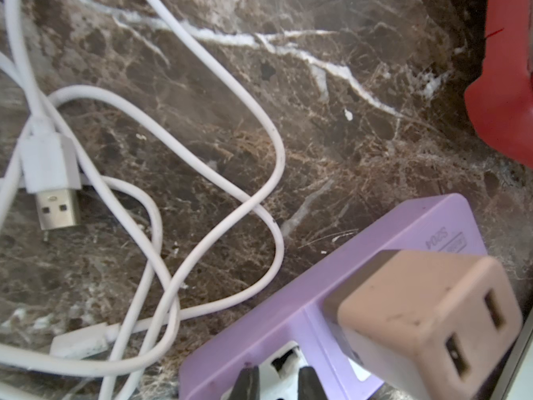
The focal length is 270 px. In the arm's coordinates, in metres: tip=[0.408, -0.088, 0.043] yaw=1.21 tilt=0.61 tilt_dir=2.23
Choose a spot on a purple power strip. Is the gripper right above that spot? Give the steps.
Purple power strip: pixel (432, 223)
Spot straight below the gripper: (271, 375)
Offset right in the image ≈ 0.081 m
Offset up in the image ≈ 0.055 m
Image right, in the arm's axes = (cos(yaw), sin(yaw)) = (cos(1.21), sin(1.21)) = (0.353, 0.936)
Image up, in the arm's axes = (-sin(yaw), cos(yaw)) = (-0.936, 0.353)
Move = offset right * image right + offset up * image up = 0.081 * (0.353, 0.936) + 0.055 * (-0.936, 0.353) = (-0.023, 0.095) m
Goal = tip + move = (0.408, -0.088) + (-0.023, 0.095) = (0.385, 0.007) m
Distance to move = sqrt((-0.023)^2 + 0.095^2) = 0.098 m
Lined up (within 0.02 m)? 0.098 >= 0.02, so no
